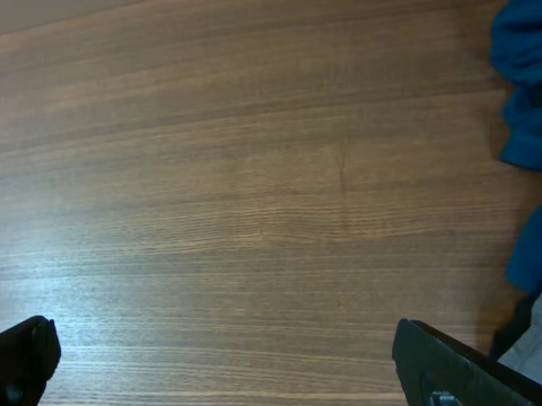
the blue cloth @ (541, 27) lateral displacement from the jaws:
276 mm right
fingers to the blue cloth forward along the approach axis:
285 mm
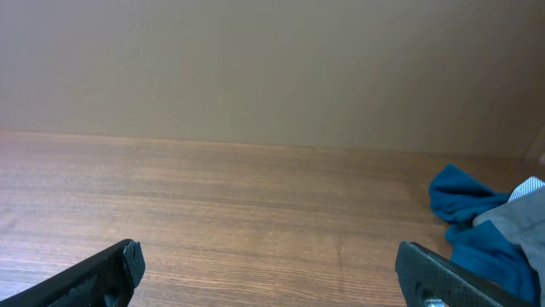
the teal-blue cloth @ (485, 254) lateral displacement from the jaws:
245 mm right
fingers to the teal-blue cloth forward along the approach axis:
165 mm
